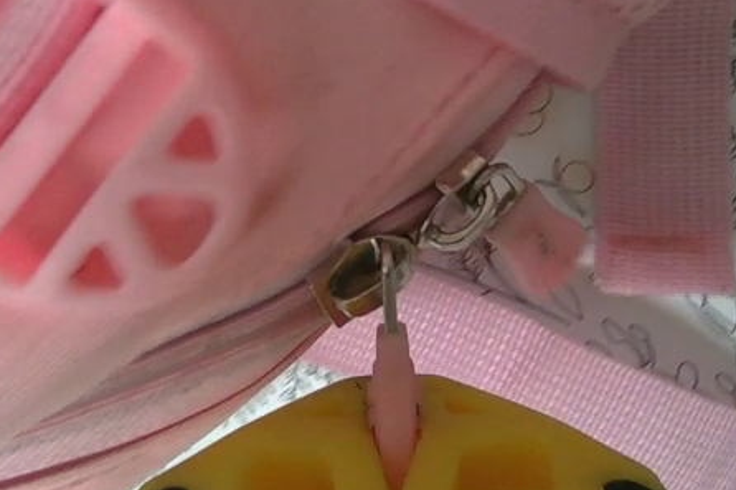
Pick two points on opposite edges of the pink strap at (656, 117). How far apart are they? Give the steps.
Physical span ≈ 2.5 cm
Opposite edges: (597, 117), (729, 118)
Apparent span = √((729 − 597)² + (118 − 117)²) = 132 px
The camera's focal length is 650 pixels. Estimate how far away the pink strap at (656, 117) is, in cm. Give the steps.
Distance from the camera = focal length × physical span / apparent span = 650 × 2.5 / 132 = 12.3 cm
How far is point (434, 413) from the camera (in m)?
0.079
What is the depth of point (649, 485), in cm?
6.2
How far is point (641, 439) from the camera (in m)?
0.137
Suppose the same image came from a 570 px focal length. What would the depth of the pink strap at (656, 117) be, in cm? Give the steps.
Distance from the camera = focal length × physical span / apparent span = 570 × 2.5 / 132 = 10.8 cm
